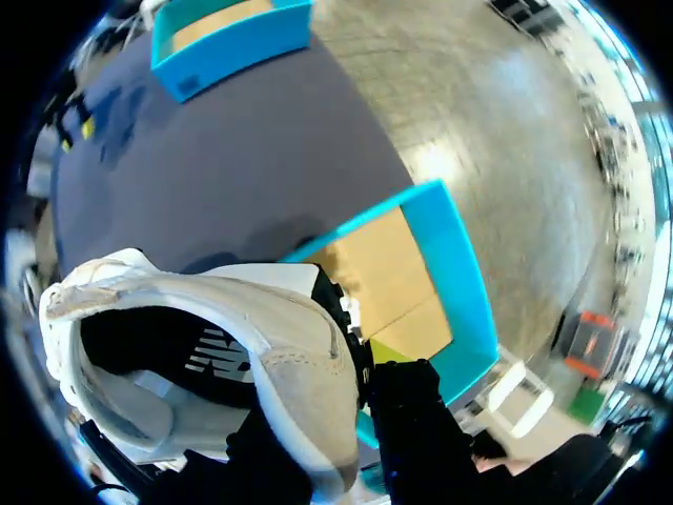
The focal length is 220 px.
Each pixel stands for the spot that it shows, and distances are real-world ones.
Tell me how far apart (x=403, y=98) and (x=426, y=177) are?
58.6cm

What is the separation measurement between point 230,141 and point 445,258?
1.422 feet

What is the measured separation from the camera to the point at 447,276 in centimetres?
37.3

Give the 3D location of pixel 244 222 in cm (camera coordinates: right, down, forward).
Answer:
(-18.2, -6.2, 34.2)

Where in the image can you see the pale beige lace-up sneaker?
(285,348)

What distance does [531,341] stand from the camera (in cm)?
186.1

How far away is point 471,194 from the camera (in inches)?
54.09

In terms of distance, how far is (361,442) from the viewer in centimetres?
45.6

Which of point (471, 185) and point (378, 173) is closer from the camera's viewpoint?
point (378, 173)

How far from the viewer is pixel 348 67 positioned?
3.483 ft

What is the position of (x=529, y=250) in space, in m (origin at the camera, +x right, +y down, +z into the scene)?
(1.716, -0.076, 1.630)

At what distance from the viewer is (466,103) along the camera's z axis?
129.7 centimetres

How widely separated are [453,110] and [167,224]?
181.9cm

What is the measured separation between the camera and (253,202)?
34.2cm

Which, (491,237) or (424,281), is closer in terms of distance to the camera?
(424,281)

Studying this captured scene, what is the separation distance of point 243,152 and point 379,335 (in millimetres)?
429

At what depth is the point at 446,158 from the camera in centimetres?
129.2

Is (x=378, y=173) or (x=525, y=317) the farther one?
(x=525, y=317)
